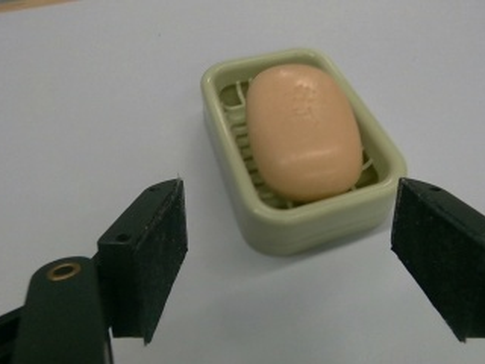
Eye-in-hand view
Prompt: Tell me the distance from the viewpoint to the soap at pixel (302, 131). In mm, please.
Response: 158 mm.

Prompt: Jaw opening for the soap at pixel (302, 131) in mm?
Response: 54 mm.

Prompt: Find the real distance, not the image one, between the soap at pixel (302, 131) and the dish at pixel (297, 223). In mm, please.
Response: 44 mm.

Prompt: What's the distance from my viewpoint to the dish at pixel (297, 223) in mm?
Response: 147 mm.

